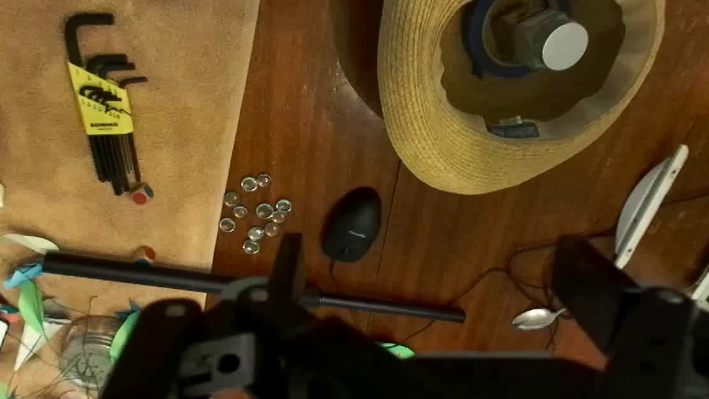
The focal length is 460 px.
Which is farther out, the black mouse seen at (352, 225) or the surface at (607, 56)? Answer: the black mouse seen at (352, 225)
